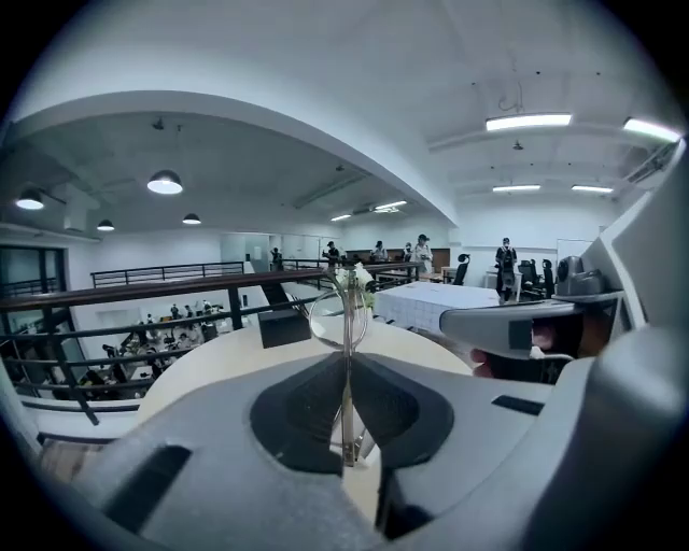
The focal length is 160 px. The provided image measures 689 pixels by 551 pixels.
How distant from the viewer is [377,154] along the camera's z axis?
1.512 m

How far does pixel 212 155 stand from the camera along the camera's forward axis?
2354 millimetres

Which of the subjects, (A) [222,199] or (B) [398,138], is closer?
(B) [398,138]

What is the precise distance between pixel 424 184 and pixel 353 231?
13.327 feet

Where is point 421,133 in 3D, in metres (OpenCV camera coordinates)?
(1.412, -2.535, 2.266)

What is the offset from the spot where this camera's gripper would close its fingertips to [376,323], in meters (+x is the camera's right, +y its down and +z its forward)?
(0.156, 0.208, 0.692)

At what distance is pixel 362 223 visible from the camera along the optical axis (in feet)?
20.161

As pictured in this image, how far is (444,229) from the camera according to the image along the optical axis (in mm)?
4650

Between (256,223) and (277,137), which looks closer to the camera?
(277,137)

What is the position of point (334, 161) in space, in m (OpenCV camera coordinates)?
(-0.221, -2.499, 3.255)

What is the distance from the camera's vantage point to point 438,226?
15.536 ft

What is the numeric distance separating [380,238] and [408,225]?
109.3cm

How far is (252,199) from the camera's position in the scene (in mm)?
4476

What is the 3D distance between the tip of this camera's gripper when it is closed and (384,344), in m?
0.559

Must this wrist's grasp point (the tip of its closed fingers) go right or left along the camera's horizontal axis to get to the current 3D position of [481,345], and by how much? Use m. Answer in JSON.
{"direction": "right", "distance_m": 0.092}

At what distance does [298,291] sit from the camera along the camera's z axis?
16.781 ft

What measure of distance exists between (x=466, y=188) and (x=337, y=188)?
3865 millimetres

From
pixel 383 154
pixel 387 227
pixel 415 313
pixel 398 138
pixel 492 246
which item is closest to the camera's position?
pixel 415 313

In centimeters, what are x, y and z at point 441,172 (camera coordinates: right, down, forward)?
(239.3, -244.6, 326.0)

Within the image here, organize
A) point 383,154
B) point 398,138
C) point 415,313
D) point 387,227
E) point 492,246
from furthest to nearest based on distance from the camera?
point 387,227, point 492,246, point 398,138, point 383,154, point 415,313

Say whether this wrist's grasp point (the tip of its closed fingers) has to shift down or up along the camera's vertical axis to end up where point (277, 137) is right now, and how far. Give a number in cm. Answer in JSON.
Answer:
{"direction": "up", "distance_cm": 249.2}

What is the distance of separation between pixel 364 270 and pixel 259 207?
5329 mm

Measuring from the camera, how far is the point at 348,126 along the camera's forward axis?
1.210 meters

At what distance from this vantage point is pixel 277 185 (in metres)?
4.177

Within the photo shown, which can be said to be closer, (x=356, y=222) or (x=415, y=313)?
(x=415, y=313)

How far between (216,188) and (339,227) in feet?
14.588

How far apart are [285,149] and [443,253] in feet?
16.989
